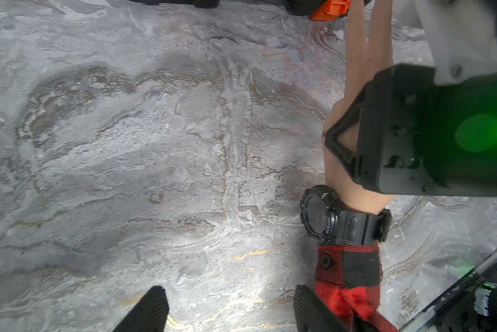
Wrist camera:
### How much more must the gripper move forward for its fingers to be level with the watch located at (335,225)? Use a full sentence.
Along the tool axis, the watch located at (335,225) sits beyond the tool tip by 9.4 cm.

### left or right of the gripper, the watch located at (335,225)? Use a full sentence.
With the gripper as reference, the watch located at (335,225) sits to the right.

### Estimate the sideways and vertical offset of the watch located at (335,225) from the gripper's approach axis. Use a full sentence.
The alignment correction needed for the watch located at (335,225) in the gripper's own frame is 9.7 cm to the right and 3.5 cm down.

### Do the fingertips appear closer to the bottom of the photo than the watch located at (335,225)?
Yes.

